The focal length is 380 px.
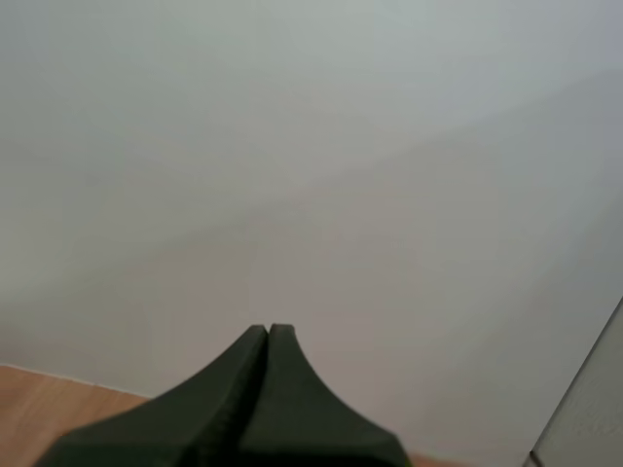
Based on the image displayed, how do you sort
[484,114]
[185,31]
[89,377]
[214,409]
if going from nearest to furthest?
[214,409] < [185,31] < [484,114] < [89,377]

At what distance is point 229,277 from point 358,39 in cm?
28.5

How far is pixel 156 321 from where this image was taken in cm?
45.3

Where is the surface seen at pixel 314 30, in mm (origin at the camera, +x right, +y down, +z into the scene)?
(1, -195, 353)

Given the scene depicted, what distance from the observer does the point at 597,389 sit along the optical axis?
0.47 m

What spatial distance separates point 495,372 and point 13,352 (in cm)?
61.8

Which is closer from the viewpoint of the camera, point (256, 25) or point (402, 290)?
point (256, 25)

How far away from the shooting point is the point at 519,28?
1.180ft

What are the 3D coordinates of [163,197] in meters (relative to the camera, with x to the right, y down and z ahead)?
(-0.161, -0.042, 0.402)

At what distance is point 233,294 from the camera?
0.44m

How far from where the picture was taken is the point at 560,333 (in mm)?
477

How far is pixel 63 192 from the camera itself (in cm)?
39.7

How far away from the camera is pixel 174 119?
14.76 inches

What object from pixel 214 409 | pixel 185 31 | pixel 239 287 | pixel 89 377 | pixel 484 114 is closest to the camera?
pixel 214 409

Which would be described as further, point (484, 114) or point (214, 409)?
point (484, 114)

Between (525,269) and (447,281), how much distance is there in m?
0.09

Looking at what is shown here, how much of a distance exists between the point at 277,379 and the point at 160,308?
0.41 m

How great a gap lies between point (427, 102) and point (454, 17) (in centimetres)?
7.9

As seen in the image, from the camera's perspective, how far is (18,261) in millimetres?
425

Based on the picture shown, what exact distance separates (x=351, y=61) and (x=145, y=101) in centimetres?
20.6

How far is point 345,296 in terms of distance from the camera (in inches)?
17.67

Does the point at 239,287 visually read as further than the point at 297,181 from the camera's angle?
Yes

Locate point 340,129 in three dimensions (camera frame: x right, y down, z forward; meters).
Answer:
(0.027, -0.110, 0.385)
